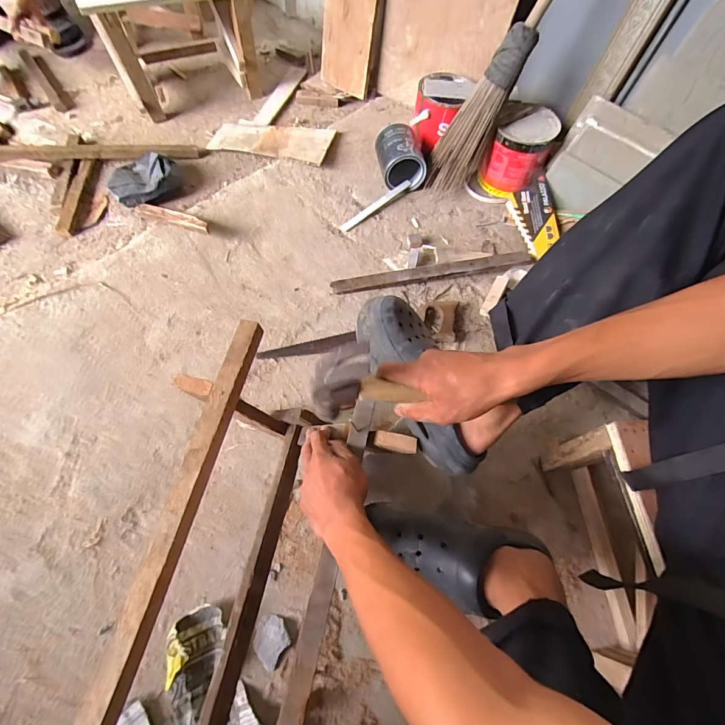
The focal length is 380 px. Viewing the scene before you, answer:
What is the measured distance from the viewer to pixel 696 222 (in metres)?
0.36

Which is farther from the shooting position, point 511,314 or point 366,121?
point 366,121

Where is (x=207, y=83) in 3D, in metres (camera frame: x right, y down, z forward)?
(-0.501, -0.902, 1.227)

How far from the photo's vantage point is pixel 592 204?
2.909 ft

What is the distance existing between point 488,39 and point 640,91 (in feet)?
1.23

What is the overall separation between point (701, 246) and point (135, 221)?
109.0 centimetres

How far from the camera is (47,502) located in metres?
0.63

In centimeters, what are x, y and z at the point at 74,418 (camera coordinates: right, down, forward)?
(-52.0, 10.2, 68.7)

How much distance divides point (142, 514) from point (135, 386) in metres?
0.23

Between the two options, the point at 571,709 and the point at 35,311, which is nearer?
the point at 571,709

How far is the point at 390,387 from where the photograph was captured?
1.272ft

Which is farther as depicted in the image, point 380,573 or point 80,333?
point 80,333

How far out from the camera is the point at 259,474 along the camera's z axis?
66.4 centimetres

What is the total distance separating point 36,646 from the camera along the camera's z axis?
54.6 cm

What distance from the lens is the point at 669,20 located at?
2.504ft

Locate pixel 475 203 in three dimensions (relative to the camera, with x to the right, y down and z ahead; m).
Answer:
(0.296, -0.417, 0.997)

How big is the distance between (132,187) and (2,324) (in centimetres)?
42.4

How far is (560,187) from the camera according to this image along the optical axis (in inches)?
36.42

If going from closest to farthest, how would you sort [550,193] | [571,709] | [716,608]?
[571,709], [716,608], [550,193]

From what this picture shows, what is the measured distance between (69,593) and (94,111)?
50.03 inches

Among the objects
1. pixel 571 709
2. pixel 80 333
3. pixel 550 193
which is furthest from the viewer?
pixel 550 193

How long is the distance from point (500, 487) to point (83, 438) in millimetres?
743

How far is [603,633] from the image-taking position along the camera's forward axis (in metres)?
0.59
